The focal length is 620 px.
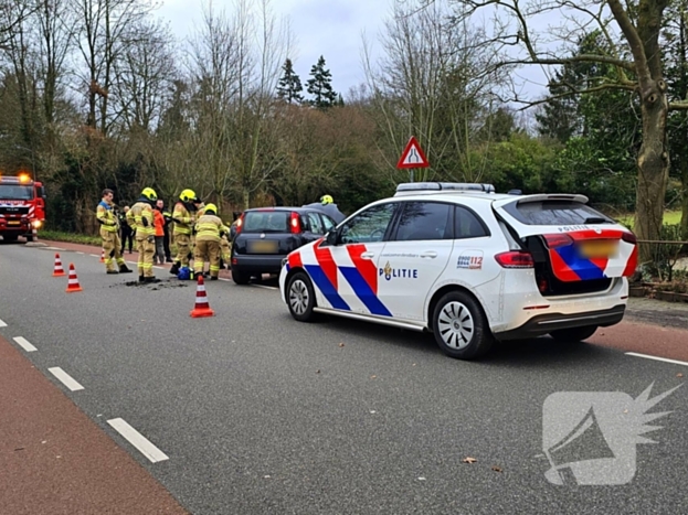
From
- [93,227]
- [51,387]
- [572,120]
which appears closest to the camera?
[51,387]

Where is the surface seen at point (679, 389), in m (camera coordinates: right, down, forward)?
(2.77, 1.09, 5.22)

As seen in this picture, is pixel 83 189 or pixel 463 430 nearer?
pixel 463 430

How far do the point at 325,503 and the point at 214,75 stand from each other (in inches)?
852

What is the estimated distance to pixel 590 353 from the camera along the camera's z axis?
21.3 feet

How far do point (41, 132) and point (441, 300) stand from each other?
33.9 metres

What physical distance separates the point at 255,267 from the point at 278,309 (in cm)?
267

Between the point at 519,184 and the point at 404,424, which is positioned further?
the point at 519,184

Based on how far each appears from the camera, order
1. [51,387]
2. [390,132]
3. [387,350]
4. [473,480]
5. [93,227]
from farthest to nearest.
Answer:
[93,227]
[390,132]
[387,350]
[51,387]
[473,480]

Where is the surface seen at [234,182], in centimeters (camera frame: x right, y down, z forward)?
(-460, -316, 2608)

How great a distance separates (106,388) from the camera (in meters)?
5.46

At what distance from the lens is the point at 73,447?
13.5 ft

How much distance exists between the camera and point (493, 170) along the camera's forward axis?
29804 mm

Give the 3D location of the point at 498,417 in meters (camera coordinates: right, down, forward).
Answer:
(1.13, 1.17, 4.60)

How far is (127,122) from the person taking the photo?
112ft

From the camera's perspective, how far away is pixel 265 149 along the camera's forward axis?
28.6 meters

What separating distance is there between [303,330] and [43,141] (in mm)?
31662

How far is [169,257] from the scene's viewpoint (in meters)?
18.8

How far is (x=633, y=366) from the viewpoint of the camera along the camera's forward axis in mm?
5946

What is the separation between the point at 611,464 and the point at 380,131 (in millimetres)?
29248

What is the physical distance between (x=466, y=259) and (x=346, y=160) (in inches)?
1293

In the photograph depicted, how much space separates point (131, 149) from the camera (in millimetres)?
31653

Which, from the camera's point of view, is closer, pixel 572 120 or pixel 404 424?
pixel 404 424
